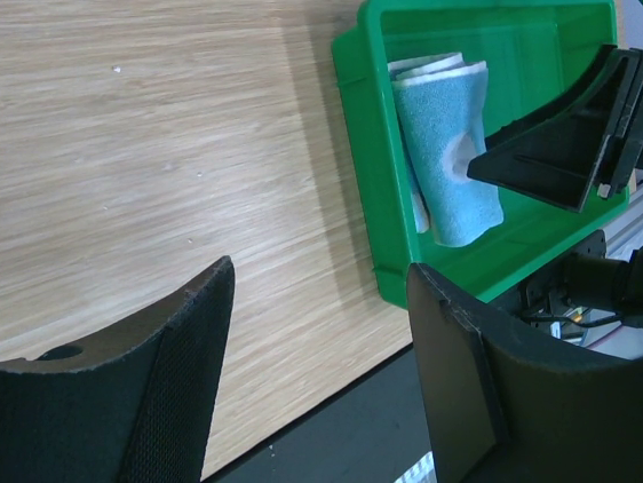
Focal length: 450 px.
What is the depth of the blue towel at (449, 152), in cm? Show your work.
True size ≈ 13.2 cm
Opposite edges: (439, 72), (462, 245)
Apparent size = √((462 - 439)² + (245 - 72)²) = 175 px
Distance from the camera = focal length · true size / apparent size = 450 · 13.2 / 175 = 33.9 cm
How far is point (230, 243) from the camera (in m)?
0.30
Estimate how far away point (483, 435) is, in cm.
7.8
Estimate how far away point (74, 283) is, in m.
0.25
